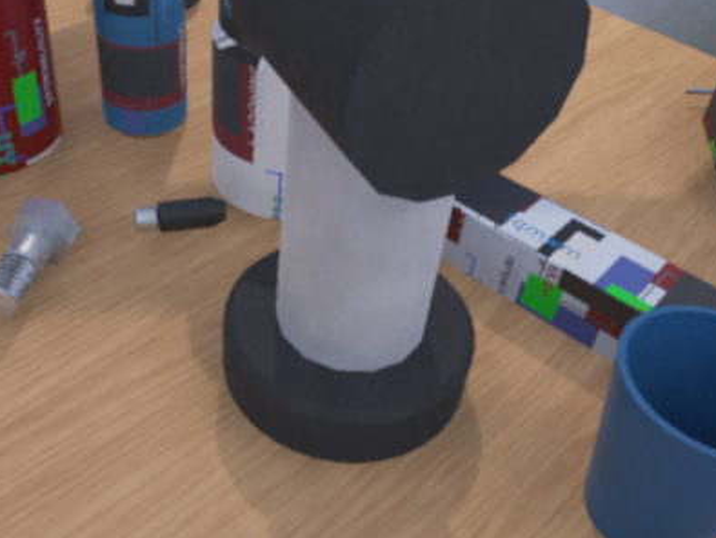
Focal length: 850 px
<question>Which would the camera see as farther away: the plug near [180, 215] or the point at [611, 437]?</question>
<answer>plug near [180, 215]</answer>
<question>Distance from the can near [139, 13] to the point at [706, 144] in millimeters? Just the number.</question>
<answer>382</answer>
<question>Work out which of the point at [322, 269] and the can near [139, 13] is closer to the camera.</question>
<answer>point at [322, 269]</answer>
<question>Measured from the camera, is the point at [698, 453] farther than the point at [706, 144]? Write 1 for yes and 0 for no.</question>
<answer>0</answer>
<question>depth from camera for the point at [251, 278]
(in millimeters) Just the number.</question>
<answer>389</answer>
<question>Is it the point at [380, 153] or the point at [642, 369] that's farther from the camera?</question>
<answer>point at [642, 369]</answer>
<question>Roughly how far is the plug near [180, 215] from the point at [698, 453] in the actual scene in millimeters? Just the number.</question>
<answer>277</answer>
